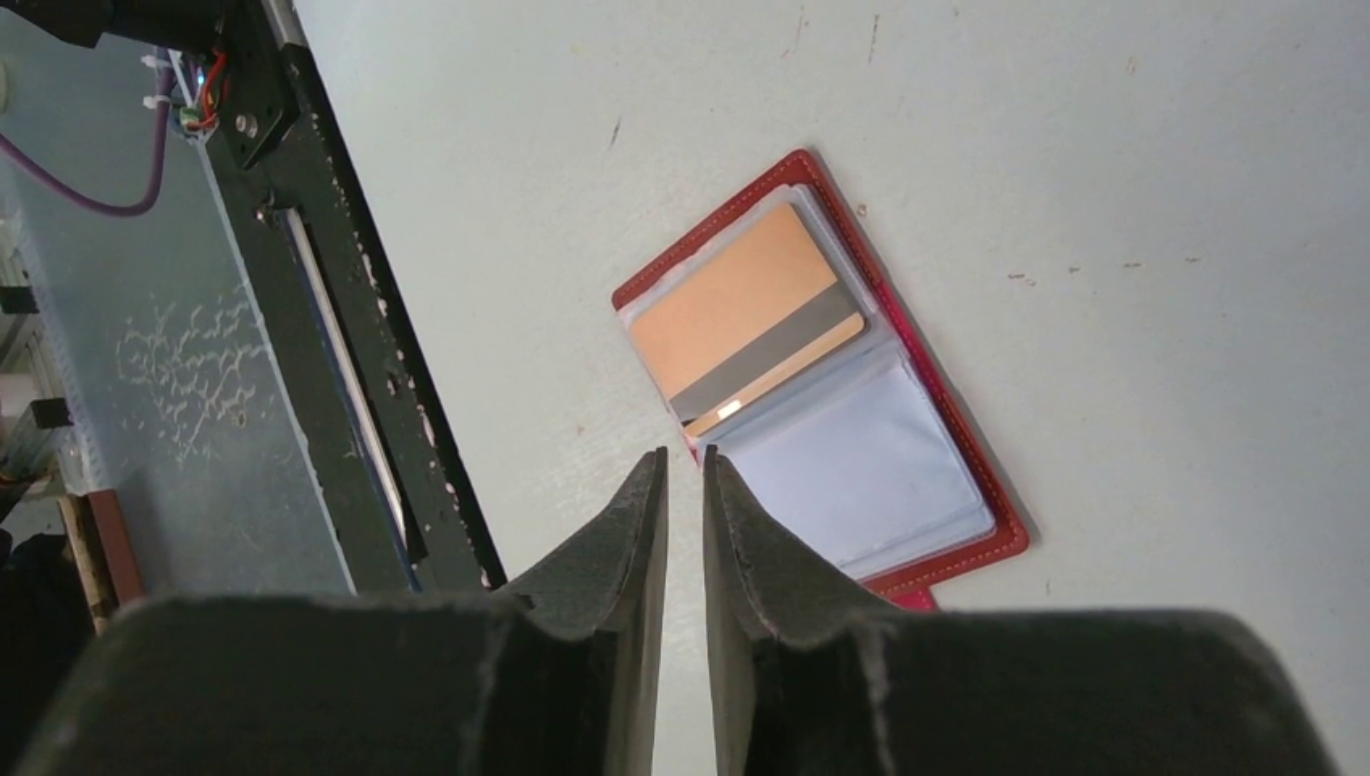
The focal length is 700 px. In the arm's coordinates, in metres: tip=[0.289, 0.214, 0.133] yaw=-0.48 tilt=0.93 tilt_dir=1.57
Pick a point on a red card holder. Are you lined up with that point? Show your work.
Red card holder: pixel (900, 582)
Spot straight below the gripper: (854, 407)
Offset right in the image ≈ 0.017 m
Offset up in the image ≈ -0.062 m
Image right, in the arm's axes = (cos(yaw), sin(yaw)) = (cos(-0.48), sin(-0.48)) = (0.887, -0.462)
Image up, in the arm's axes = (-sin(yaw), cos(yaw)) = (0.462, 0.887)
Move = offset right · image right + offset up · image up = 0.017 · (0.887, -0.462) + (-0.062) · (0.462, 0.887) = (-0.014, -0.063) m
New position = tip + move = (0.289, 0.214) + (-0.014, -0.063) = (0.275, 0.151) m
Distance to move = √((-0.014)² + (-0.063)²) = 0.065 m
Lined up (within 0.02 m)? 0.065 ≥ 0.02, so no
